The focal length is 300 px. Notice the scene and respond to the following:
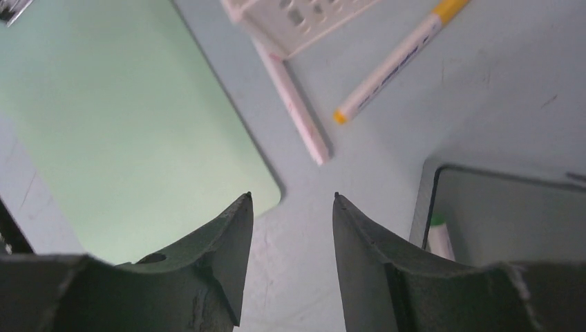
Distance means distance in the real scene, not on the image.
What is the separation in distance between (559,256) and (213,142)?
262 millimetres

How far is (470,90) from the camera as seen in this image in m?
0.20

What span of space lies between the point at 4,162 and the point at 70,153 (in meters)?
0.10

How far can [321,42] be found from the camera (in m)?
0.22

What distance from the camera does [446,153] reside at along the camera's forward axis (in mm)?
207

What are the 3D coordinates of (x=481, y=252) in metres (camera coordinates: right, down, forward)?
(0.130, 0.060, 0.206)

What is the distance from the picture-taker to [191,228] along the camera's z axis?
0.875 feet

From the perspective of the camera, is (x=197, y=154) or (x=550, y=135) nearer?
(x=550, y=135)

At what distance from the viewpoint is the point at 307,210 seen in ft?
0.78

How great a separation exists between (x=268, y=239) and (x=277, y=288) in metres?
0.04

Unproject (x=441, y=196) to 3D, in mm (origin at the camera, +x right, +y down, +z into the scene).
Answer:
(103, 22, 210)

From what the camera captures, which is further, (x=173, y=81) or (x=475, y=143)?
(x=173, y=81)

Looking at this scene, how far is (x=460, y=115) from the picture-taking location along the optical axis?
20.1cm

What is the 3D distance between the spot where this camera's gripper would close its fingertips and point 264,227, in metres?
0.11

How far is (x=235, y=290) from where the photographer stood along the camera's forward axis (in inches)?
4.12

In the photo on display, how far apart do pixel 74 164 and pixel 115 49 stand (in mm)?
122

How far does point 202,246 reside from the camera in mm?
83

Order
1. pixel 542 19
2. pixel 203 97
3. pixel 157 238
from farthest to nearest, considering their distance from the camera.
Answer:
1. pixel 157 238
2. pixel 203 97
3. pixel 542 19

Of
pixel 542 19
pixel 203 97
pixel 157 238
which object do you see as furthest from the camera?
pixel 157 238

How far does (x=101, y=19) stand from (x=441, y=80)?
290 mm

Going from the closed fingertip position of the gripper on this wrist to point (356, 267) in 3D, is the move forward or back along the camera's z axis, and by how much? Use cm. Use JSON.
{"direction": "back", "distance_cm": 5.7}

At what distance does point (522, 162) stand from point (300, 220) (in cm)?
16.0

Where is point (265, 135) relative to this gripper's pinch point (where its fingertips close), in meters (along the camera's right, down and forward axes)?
(-0.023, -0.041, 0.090)

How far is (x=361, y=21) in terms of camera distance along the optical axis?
0.21 m

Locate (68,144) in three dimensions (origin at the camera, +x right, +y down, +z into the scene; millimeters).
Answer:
(-225, -22, 292)

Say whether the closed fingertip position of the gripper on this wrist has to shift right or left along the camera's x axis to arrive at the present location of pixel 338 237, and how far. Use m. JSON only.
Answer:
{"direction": "right", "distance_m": 0.020}

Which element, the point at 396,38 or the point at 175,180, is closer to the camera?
the point at 396,38
